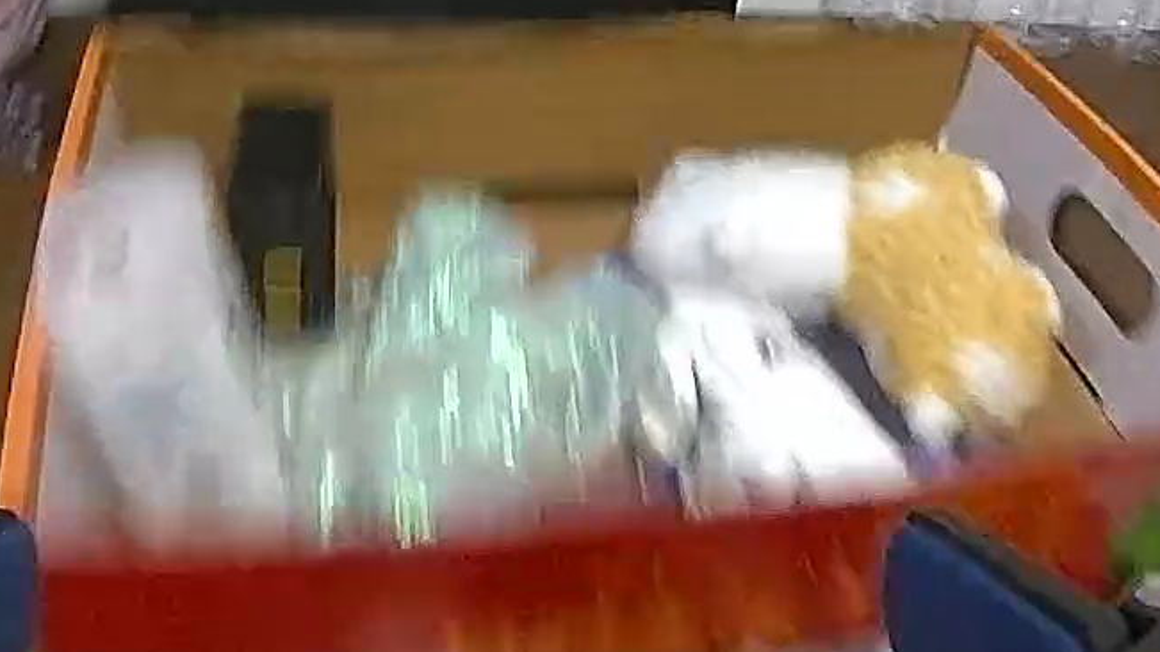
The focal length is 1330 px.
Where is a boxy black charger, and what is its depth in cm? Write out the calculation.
Location: (285, 209)
Edge pixels: (279, 98), (279, 335)
Apparent span = 335 - 98 = 237 px
Real span: about 7.3 cm
Depth = focal length * real span / apparent span = 1330 * 7.3 / 237 = 41.0 cm
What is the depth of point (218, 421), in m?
0.303
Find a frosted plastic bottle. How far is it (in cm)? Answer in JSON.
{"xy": [157, 334], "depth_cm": 29.2}
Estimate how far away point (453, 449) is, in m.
0.310
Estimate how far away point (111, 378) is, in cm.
28.8
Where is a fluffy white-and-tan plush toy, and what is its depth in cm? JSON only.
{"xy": [888, 244], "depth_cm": 37.9}
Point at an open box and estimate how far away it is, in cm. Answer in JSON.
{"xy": [1155, 244], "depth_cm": 37.3}
